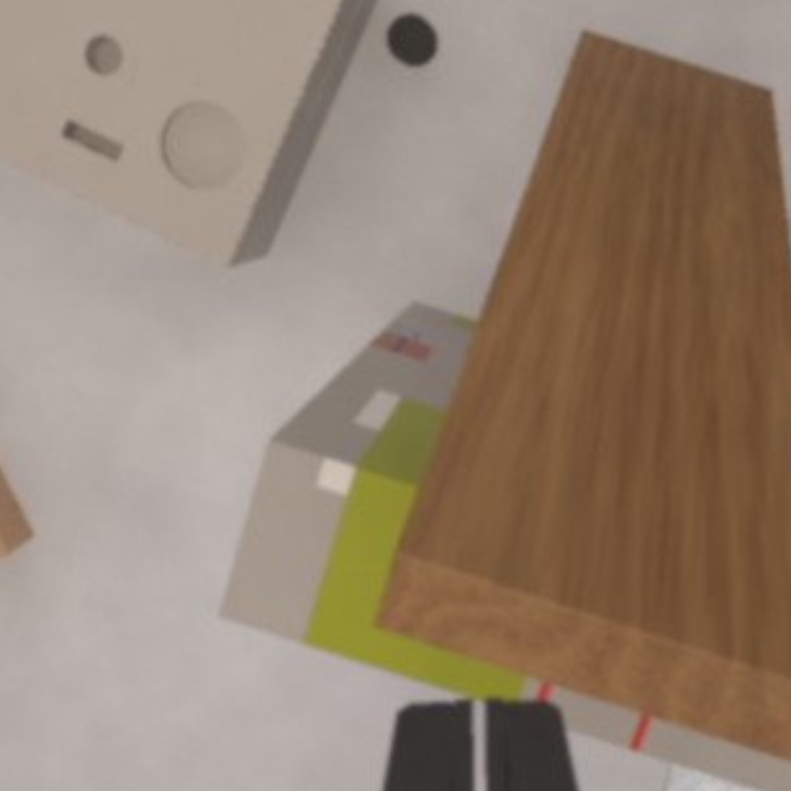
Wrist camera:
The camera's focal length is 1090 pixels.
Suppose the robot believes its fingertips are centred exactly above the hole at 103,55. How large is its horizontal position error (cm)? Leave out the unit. 14.3
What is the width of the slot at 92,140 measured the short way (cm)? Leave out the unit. 0.5
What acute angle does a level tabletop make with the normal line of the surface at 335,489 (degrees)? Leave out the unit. 90
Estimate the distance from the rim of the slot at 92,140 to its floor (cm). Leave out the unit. 0.8
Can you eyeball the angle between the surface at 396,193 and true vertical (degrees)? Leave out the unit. 90
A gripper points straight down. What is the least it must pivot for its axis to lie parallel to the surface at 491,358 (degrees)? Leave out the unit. 24
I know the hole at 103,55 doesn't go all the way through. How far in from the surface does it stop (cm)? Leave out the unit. 0.8
